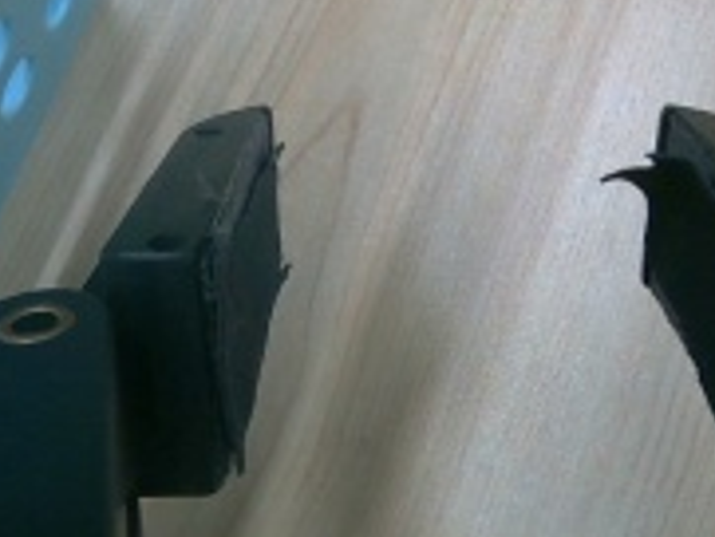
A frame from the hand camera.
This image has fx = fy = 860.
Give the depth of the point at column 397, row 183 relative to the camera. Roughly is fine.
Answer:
about 16 centimeters
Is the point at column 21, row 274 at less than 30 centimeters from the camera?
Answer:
yes
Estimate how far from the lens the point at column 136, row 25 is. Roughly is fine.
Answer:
about 15 centimeters
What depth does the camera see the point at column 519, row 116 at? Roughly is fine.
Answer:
about 16 centimeters
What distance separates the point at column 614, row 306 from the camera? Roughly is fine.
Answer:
about 16 centimeters
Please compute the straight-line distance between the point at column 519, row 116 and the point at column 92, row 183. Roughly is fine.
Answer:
about 8 centimeters
